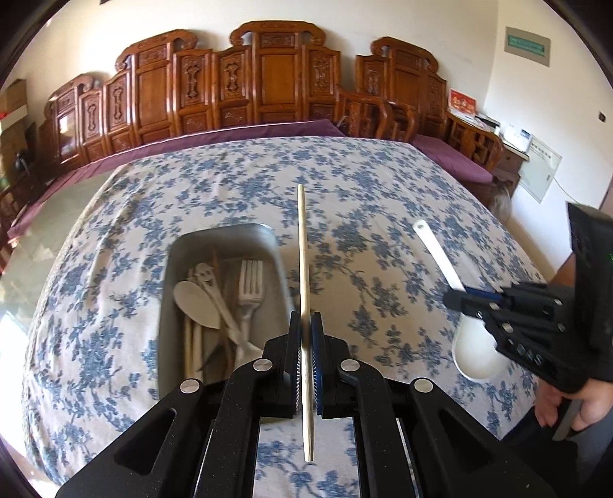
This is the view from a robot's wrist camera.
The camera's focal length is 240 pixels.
Operator: Checking: how far is point (233, 123) from my camera right now?
Robot: 107.1 cm
Operator: distance from camera to point (423, 203)?
Robot: 43.2 cm
Operator: What's the depth to point (405, 81)?
Robot: 106.2 cm
Operator: Point (274, 431) and point (426, 167): how much farther off is the second one?
Robot: 41.3 cm
Operator: Camera distance of point (408, 392)?
Robot: 6.5 cm
